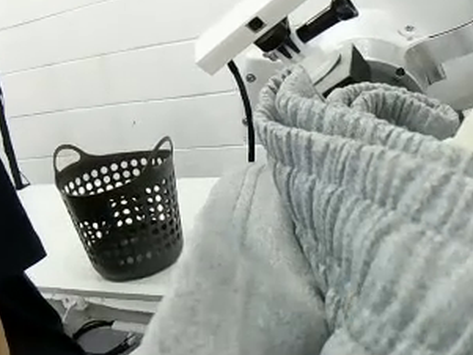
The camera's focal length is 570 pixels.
Q1. Planning a pinch grasp on the black basket: how wide is it (centimetres)?
A1. 19.8

Q2. Distance of the black basket from the lens (centimetres)?
A2. 94.4

